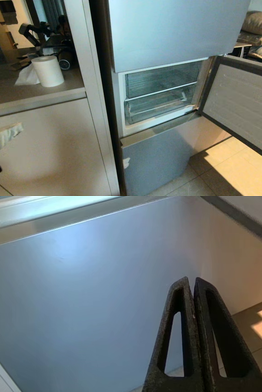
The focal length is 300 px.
Q1. how about pixel [34, 368], is it farther than 2 m from the camera
Answer in JSON.
A1. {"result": false}

Q2. What distance separates pixel [252, 284] from the camera? (Unit: meters) Answer in JSON.
A2. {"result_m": 1.199}

Q3. Relative to the camera, is pixel [30, 353] farther off than pixel [149, 213]? Answer in JSON.
A3. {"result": true}

Q4. Depth of pixel [231, 256] from the viewer? (Unit: meters) Answer in JSON.
A4. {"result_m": 0.985}

Q5. Estimate, in the real 3D scene, the distance from pixel [231, 256] to pixel [37, 387]. (Unit: meters) Answer in JSON.
A5. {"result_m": 0.755}

Q6. How far away from the viewer does pixel [26, 332] sit? (Unit: meters) Answer in JSON.
A6. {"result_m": 0.792}

Q7. Please tell me the depth of pixel [37, 387] as seen from the camera. (Unit: meters) Answer in JSON.
A7. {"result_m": 0.948}

